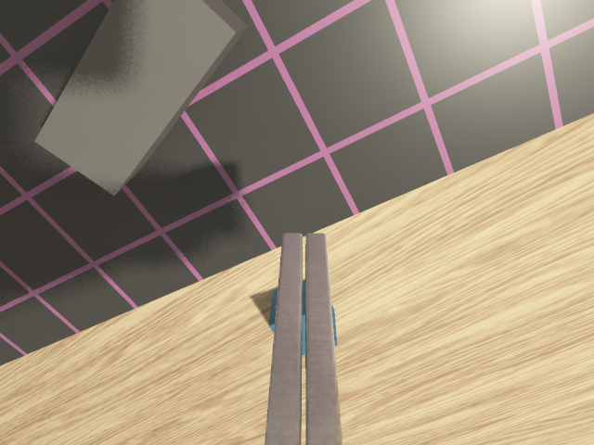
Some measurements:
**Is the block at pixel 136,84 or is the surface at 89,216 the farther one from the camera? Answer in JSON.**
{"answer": "surface at 89,216"}

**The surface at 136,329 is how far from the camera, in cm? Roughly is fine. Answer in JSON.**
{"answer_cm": 24}

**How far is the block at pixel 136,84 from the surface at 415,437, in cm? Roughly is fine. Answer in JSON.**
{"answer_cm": 30}

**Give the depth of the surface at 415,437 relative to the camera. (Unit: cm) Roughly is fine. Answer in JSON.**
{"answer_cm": 29}

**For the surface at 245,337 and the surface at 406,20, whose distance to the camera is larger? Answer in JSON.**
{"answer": "surface at 245,337"}

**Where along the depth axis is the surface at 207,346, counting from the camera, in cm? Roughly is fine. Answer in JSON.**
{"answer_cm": 25}

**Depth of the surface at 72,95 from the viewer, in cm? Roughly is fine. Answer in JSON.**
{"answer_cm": 14}

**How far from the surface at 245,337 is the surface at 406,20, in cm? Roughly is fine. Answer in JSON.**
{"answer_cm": 19}

